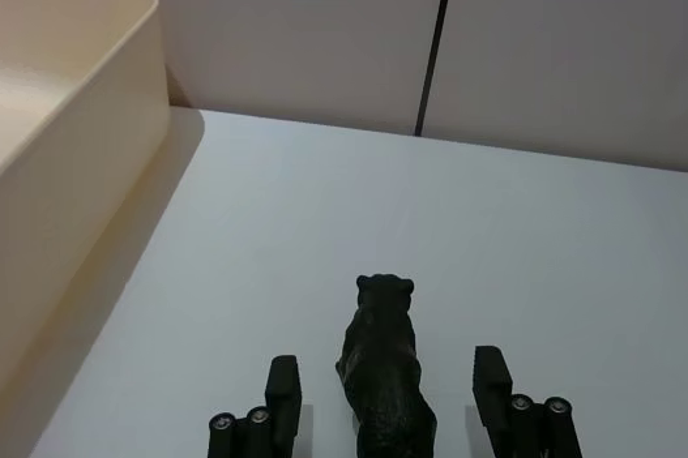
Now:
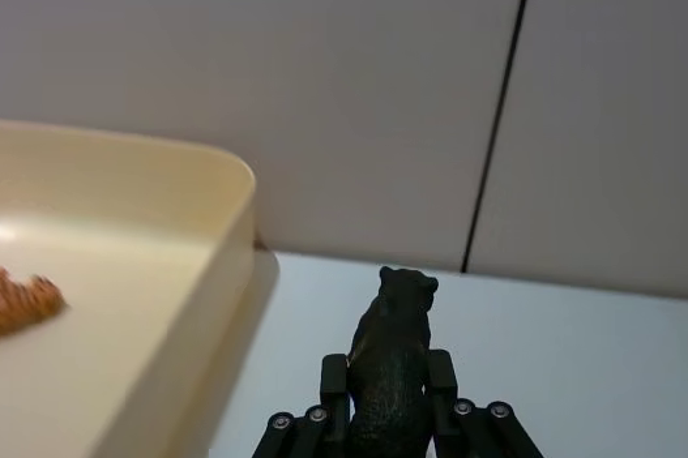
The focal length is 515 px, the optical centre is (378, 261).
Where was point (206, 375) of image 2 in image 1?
[107, 235]
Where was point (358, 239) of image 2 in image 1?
[294, 95]
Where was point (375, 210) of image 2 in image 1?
[312, 58]
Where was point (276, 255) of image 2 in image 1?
[202, 113]
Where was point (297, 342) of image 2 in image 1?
[218, 203]
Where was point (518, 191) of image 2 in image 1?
[478, 33]
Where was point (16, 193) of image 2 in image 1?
out of view
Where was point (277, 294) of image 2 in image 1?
[197, 152]
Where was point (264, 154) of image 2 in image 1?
out of view
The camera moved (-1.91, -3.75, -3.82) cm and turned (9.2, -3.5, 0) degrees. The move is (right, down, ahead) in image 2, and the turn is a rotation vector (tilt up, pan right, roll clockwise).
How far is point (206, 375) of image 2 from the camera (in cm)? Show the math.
Match in image 1: (107, 235)
Lens distortion: small
Corrected for the turn = (107, 235) rotated by (-9.2, 3.5, 0) degrees = (145, 318)
Parallax in x = 145 - 206 = -61 px
Pixels from centre = 145 - 378 = -233 px
Depth = (focal length * move right - pixels from centre * move ahead) / parallax = (515 * (-1.91) - (-233) * (-3.82)) / (-61) = (-983.65 - 890.06) / (-61) = -1873.71 / (-61) = 30.7 cm
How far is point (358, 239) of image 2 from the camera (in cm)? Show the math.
Match in image 1: (294, 95)
Lens distortion: small
Corrected for the turn = (294, 95) rotated by (-9.2, 3.5, 0) degrees = (329, 183)
Parallax in y = 183 - 239 = -56 px
Pixels from centre = 183 - 261 = -78 px
Depth = (focal length * move down - pixels from centre * move ahead) / parallax = (515 * (-3.75) - (-78) * (-3.82)) / (-56) = (-1931.25 - 297.96) / (-56) = -2229.21 / (-56) = 39.8 cm
